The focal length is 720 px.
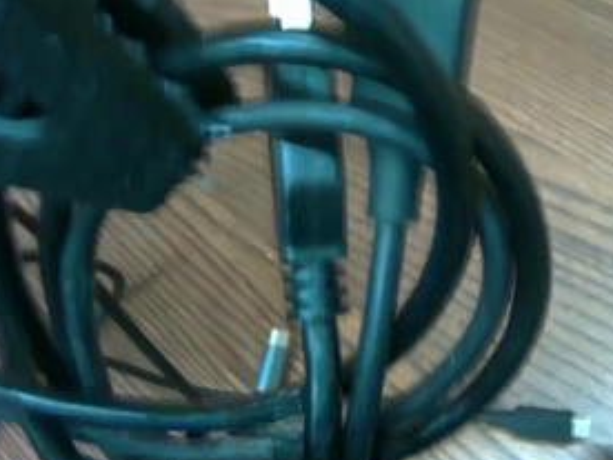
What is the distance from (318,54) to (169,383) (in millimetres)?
271

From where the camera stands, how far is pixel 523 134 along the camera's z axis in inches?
13.32

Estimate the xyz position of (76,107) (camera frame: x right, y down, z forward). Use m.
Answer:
(-0.022, -0.012, 0.077)

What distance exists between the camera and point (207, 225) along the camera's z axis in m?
0.367

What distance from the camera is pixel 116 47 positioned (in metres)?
0.075

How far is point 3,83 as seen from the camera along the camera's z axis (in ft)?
0.252

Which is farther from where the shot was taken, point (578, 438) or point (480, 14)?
point (480, 14)

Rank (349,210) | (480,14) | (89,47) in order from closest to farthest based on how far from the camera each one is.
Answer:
(89,47), (349,210), (480,14)

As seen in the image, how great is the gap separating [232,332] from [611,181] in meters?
0.187

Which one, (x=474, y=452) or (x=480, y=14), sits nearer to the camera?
(x=474, y=452)

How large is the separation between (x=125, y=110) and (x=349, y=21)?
0.090 feet

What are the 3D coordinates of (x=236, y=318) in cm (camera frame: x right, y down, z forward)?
(-3.0, 4.0, 34.0)

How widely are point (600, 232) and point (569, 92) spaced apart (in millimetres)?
79

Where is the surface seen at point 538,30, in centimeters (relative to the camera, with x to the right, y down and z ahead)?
(12.2, -10.6, 36.4)

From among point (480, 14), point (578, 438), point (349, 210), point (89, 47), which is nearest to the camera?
point (89, 47)

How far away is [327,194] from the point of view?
0.101m

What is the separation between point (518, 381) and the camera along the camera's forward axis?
0.290m

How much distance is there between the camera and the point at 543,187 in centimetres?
32.3

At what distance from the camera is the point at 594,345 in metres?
0.286

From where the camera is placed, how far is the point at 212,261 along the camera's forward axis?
0.357 meters

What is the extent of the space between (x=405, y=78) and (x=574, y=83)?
0.288 metres

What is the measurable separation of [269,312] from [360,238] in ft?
0.173
